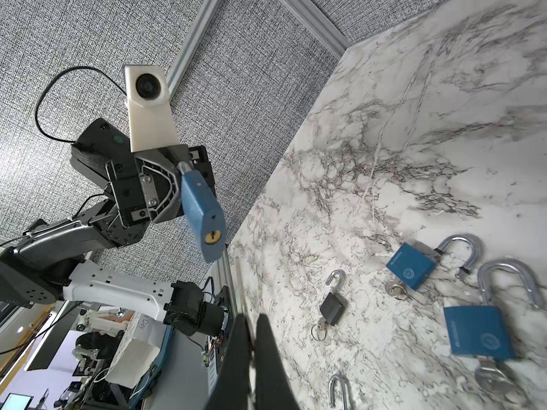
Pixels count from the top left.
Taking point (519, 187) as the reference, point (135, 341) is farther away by 56.8 centimetres.
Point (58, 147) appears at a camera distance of 60.2 centimetres.
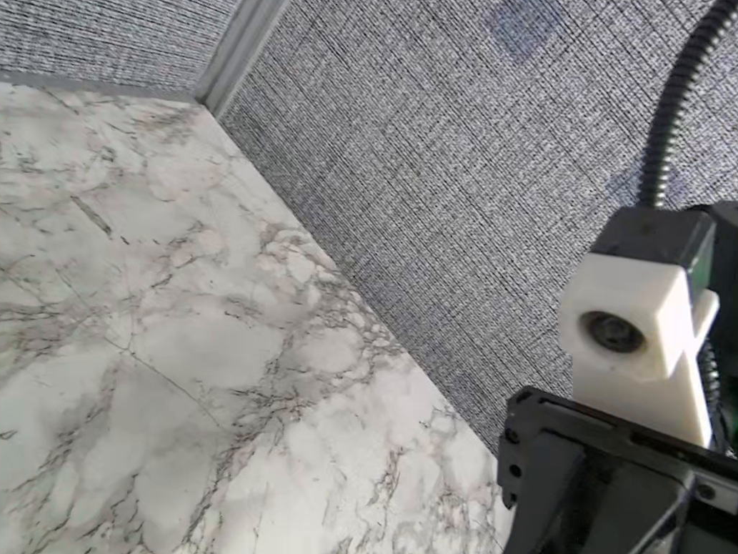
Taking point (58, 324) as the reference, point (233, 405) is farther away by 5.8 centimetres.
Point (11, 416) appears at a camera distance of 27.4 centimetres.
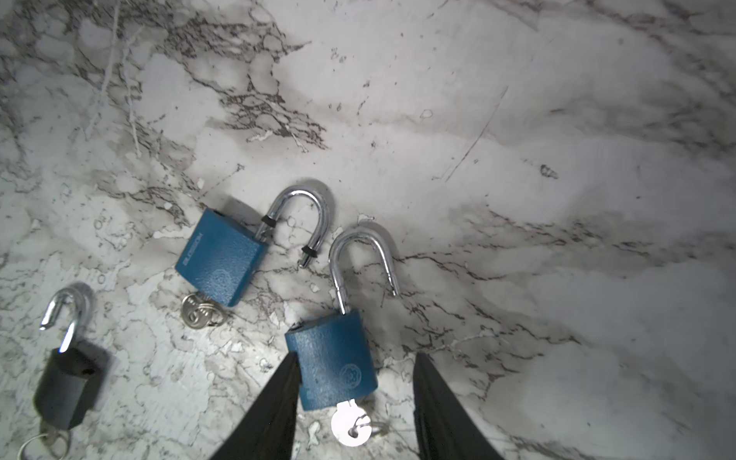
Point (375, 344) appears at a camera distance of 13.4 centimetres.
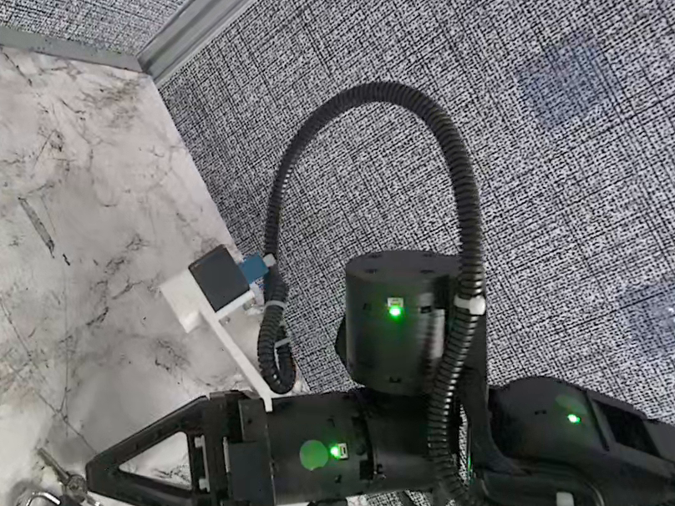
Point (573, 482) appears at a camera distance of 29.0 centimetres.
